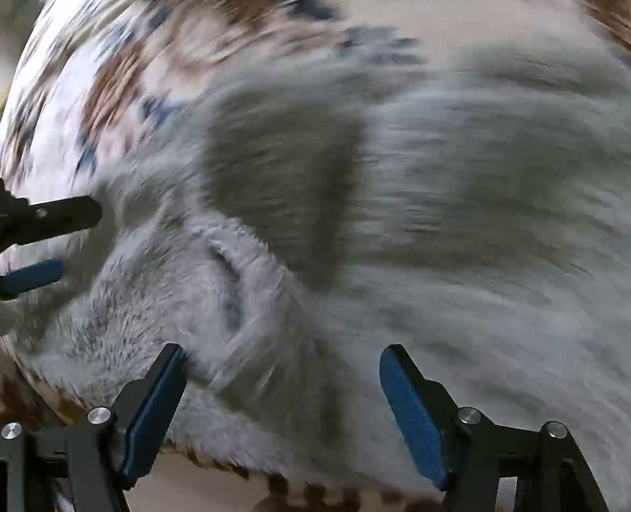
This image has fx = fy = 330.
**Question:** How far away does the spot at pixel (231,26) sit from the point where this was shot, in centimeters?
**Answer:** 22.3 centimeters

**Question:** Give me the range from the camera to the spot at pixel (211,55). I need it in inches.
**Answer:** 8.9 inches

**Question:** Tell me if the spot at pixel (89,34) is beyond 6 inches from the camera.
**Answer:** Yes

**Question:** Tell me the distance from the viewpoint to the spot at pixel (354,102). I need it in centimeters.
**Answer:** 18.1 centimeters

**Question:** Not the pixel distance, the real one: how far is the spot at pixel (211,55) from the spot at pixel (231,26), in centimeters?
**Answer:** 3.2 centimeters

